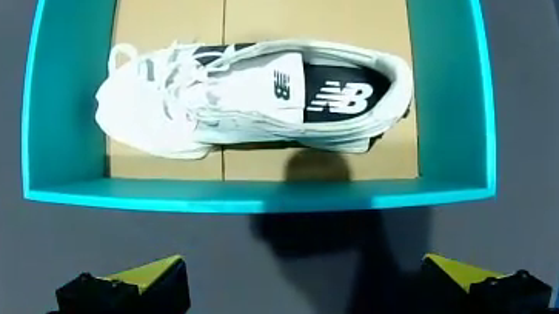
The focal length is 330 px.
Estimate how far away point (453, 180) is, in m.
0.267
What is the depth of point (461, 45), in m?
0.243
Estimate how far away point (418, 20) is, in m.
0.325
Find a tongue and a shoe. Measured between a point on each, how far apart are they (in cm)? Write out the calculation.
Tongue: at (264, 83), depth ≈ 23.9 cm
Shoe: at (179, 102), depth ≈ 24.3 cm
Offset across the image ≈ 6.9 cm
Depth offset = 24.3 - 23.9 = 0.4 cm
Straight-line distance = √(offset across the image² + depth offset²) = √(6.9² + 0.4²) = 6.9 cm
